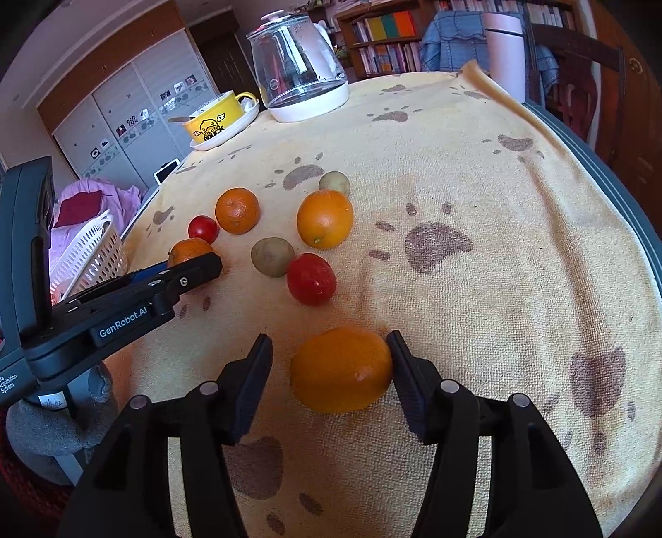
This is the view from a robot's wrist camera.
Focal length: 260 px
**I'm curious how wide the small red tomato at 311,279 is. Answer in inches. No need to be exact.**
Approx. 1 in.

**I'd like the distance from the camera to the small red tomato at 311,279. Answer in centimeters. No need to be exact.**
Approx. 14 cm.

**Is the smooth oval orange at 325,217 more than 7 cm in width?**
No.

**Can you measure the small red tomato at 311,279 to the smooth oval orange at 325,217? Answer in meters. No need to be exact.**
Approx. 0.04 m.

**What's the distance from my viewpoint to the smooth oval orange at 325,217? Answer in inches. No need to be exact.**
Approx. 6 in.

